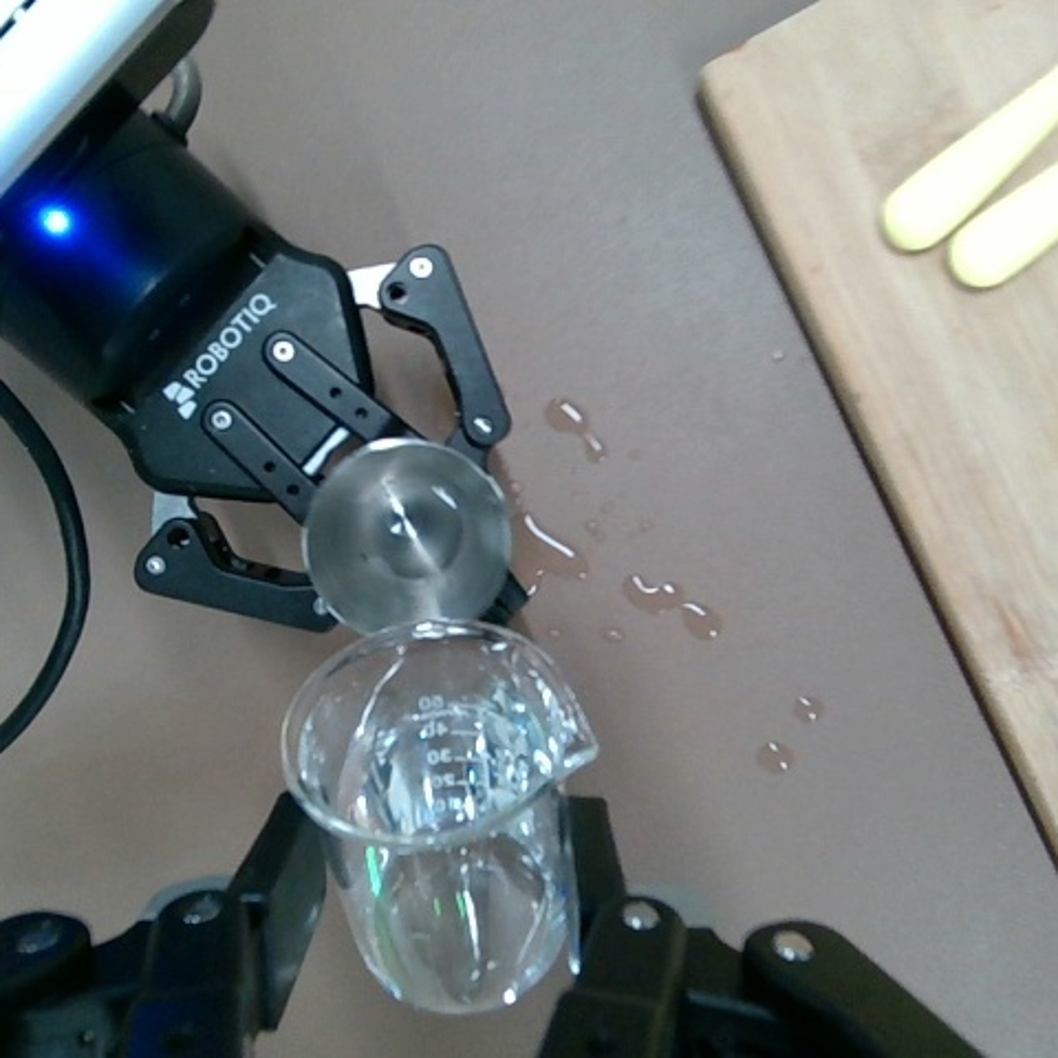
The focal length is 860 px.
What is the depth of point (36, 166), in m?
0.15
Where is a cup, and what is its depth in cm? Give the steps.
Location: (437, 737)
Edge pixels: (386, 631), (534, 980)
Apparent size = √((534 − 386)² + (980 − 631)²) = 379 px
Actual size ≈ 6.8 cm
Depth = focal length × actual size ÷ apparent size = 860 × 6.8 ÷ 379 = 15.4 cm
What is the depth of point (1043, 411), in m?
0.28
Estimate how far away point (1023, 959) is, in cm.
30.9
